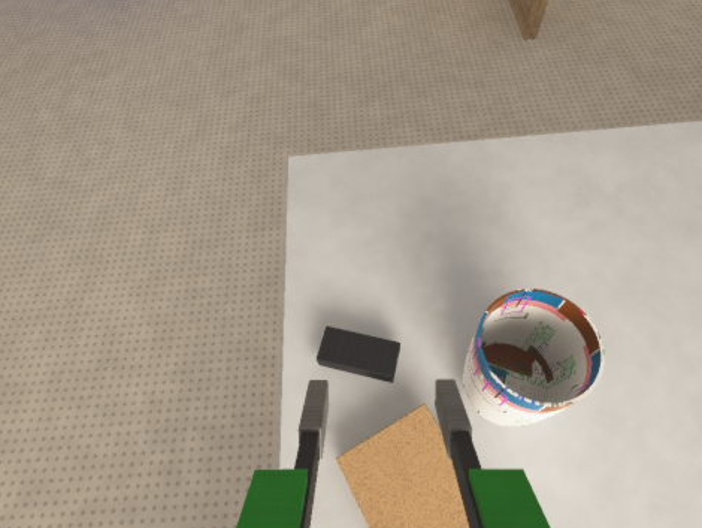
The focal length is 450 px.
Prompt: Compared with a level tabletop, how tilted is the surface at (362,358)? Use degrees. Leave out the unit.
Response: 0

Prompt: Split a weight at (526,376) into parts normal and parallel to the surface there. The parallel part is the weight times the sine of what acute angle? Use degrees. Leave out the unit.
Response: 0

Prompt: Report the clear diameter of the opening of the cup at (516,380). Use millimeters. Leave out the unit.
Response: 76

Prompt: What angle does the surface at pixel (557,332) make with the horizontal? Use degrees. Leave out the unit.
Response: 89

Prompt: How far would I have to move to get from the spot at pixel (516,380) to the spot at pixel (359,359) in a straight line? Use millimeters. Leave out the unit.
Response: 136

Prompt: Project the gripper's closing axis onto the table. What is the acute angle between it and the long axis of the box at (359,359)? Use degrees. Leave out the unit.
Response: 14

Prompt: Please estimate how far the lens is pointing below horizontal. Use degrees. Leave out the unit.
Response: 61

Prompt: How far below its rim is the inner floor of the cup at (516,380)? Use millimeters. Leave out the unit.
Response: 101

